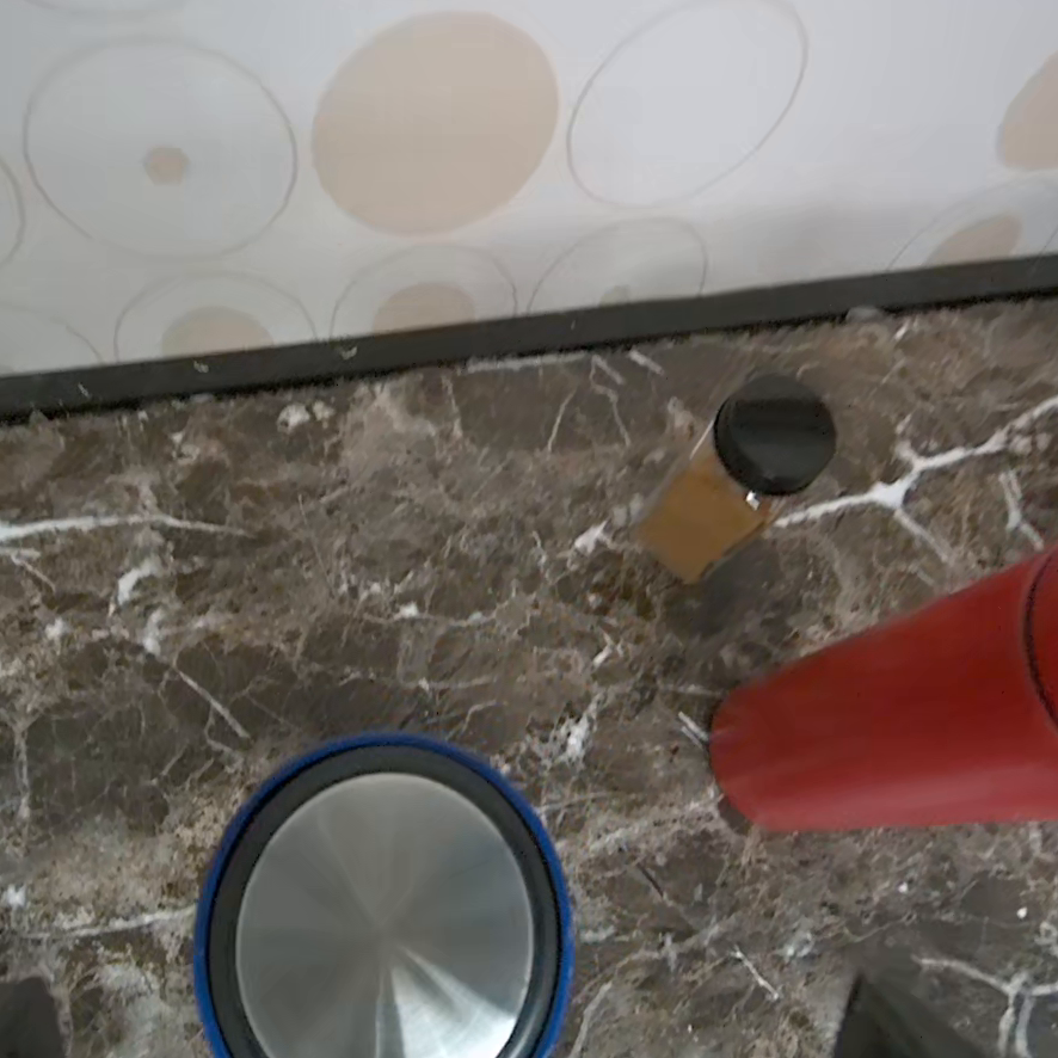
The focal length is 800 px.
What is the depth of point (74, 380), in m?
0.413
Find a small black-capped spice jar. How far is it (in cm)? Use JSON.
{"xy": [731, 478], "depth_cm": 30.7}
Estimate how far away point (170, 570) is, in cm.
37.4
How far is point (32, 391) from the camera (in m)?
0.409
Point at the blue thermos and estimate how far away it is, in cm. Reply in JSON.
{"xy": [383, 948], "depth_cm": 13.1}
